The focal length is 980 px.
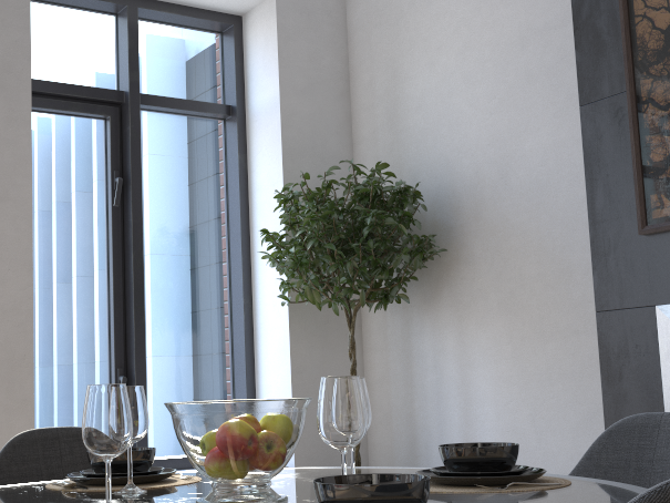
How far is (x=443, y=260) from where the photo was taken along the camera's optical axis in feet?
15.2

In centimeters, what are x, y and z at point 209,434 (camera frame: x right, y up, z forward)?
(-22, -32, 170)

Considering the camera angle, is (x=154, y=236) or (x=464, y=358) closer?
(x=464, y=358)

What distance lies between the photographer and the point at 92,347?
471 centimetres

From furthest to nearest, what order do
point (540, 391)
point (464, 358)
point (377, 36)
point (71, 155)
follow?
1. point (377, 36)
2. point (71, 155)
3. point (464, 358)
4. point (540, 391)

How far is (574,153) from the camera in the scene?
4032mm

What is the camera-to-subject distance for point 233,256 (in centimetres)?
521

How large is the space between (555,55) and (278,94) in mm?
1476

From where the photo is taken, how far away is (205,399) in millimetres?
5035

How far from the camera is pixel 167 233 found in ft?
16.5

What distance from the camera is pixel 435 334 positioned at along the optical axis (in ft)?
15.3

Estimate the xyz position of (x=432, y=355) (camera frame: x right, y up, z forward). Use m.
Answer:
(0.45, -0.49, 4.66)

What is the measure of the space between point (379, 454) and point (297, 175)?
4.81ft

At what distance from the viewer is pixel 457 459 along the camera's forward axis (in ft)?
6.43

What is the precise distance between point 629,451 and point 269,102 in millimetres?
3183

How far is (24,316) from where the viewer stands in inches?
160

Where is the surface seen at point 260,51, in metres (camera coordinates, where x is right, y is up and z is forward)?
(-0.39, 1.05, 5.18)

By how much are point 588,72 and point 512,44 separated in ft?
2.64

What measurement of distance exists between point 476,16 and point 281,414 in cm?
319

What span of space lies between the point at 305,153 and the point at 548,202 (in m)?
1.41

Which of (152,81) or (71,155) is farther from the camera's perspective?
(152,81)

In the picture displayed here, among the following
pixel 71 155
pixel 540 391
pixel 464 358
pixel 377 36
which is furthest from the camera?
pixel 377 36

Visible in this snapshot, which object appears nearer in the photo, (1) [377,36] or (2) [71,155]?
(2) [71,155]
